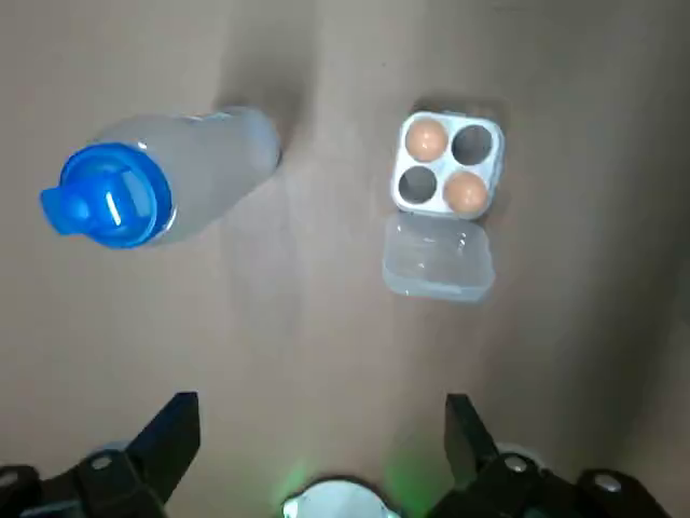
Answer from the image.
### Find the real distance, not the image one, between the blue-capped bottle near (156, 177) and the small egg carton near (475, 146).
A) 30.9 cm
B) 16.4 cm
A)

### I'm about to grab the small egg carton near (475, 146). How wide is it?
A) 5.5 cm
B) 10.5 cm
B)

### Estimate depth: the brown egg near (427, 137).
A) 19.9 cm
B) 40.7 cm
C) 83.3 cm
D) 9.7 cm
B)

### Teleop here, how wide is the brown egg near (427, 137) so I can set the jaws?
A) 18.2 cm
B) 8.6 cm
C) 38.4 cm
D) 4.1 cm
D)

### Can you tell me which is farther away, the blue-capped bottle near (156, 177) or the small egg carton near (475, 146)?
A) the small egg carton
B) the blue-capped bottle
A)

